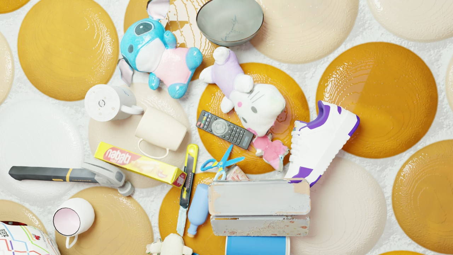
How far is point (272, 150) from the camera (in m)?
0.740
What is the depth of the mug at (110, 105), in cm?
76.8
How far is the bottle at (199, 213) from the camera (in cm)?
79.4
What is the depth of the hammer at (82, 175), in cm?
80.6
